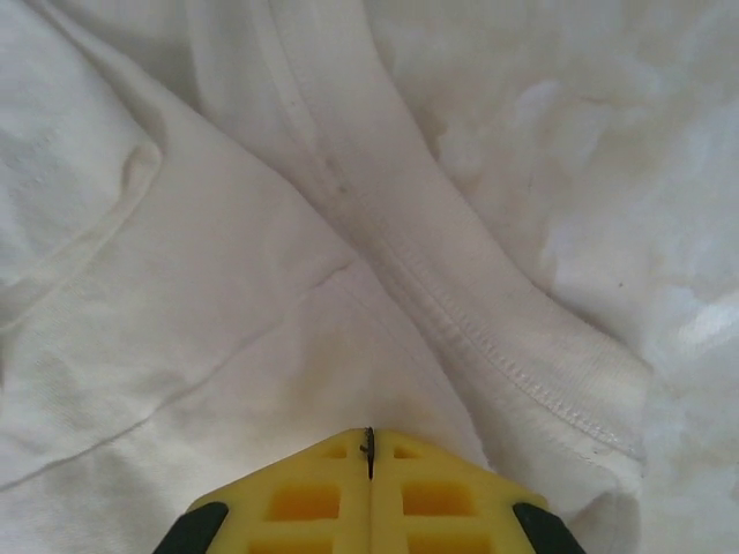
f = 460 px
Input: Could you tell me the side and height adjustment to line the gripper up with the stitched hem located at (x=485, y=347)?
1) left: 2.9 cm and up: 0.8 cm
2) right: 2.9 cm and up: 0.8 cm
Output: 2
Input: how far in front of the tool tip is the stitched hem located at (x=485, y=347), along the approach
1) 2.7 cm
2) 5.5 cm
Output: 1
